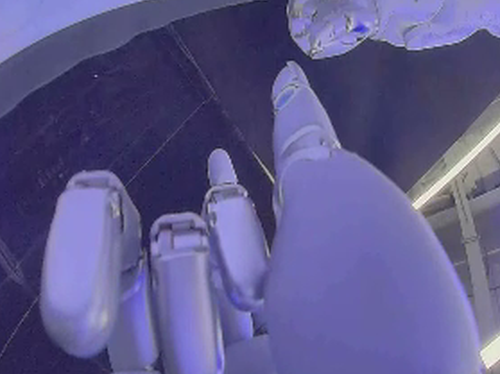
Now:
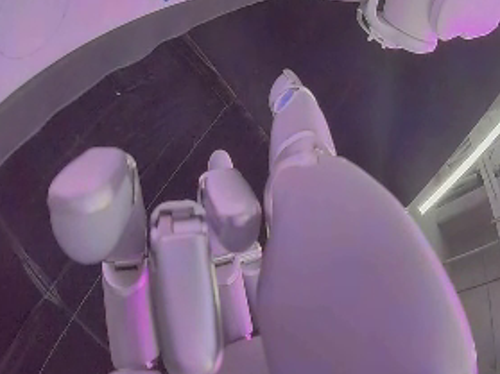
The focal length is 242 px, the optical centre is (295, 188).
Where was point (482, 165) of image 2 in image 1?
[455, 187]
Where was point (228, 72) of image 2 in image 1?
[208, 68]
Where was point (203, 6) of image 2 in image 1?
[184, 1]
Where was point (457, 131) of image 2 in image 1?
[431, 151]
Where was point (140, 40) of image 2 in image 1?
[118, 29]
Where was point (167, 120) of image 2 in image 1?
[143, 109]
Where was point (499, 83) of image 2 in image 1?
[475, 109]
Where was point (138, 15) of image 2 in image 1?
[117, 5]
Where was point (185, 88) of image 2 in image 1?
[164, 79]
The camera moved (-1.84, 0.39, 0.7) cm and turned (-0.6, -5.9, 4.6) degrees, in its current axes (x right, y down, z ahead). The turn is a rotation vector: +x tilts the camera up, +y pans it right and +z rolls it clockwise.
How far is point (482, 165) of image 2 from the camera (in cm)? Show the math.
Match in image 1: (455, 187)
Lens distortion: too large to triangulate
Estimated depth ~ 249.0 cm
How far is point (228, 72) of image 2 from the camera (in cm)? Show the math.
Match in image 1: (208, 68)
Lens distortion: too large to triangulate
Estimated depth ~ 105.4 cm
